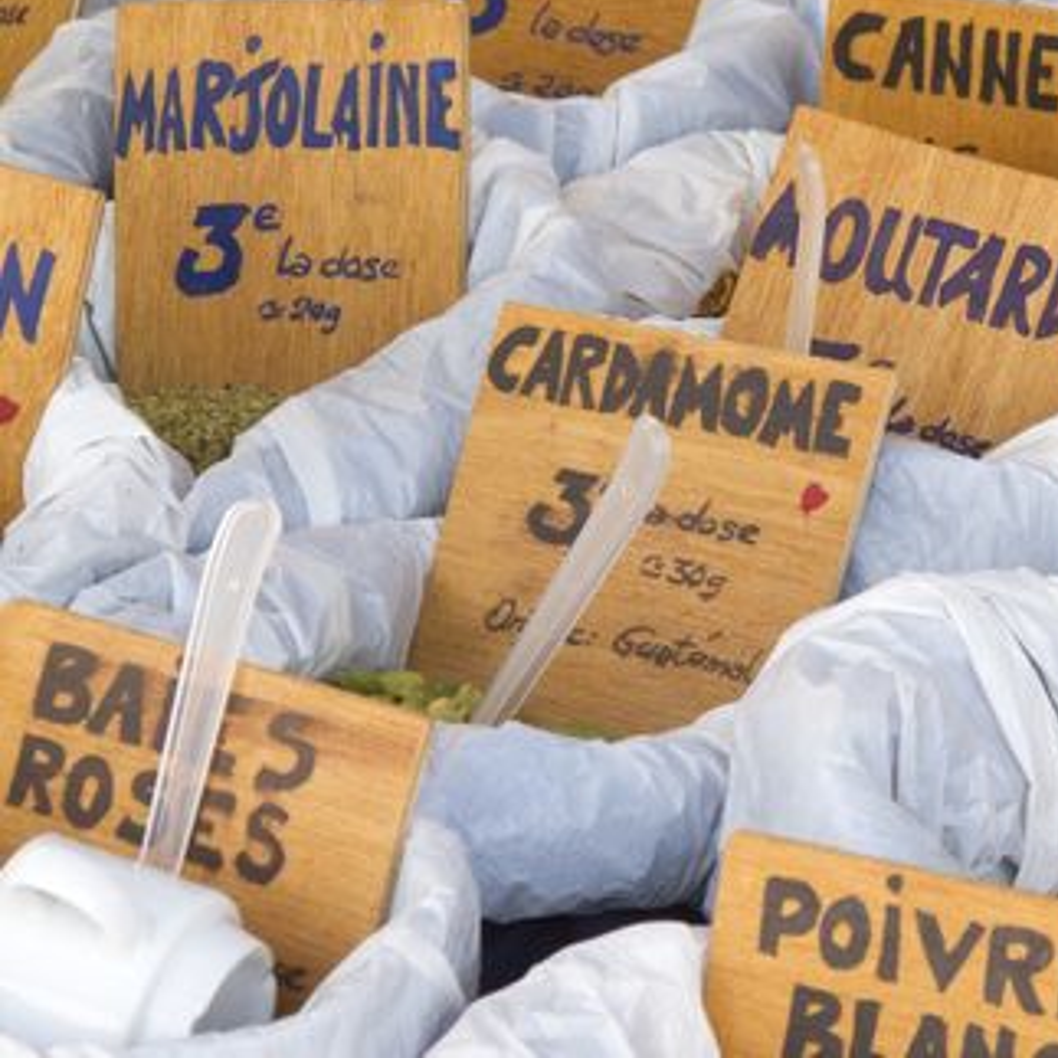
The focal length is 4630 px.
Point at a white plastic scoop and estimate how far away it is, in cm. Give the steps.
Location: (581, 571)
Opposite edges: (489, 725), (666, 430)
Span in the image = √((666 - 489)² + (725 - 430)²) = 344 px
True span ≈ 12.1 cm
Depth = focal length × true span / span in the image = 4630 × 12.1 / 344 = 162.9 cm
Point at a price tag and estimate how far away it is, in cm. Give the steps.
Location: (699, 529)
Opposite edges: (414, 643), (889, 381)
Span in the image = √((889 - 414)² + (643 - 381)²) = 542 px
True span ≈ 19.9 cm
Depth = focal length × true span / span in the image = 4630 × 19.9 / 542 = 170.0 cm
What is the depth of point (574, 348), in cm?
171.5
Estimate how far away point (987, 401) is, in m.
1.83
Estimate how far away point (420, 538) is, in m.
1.73
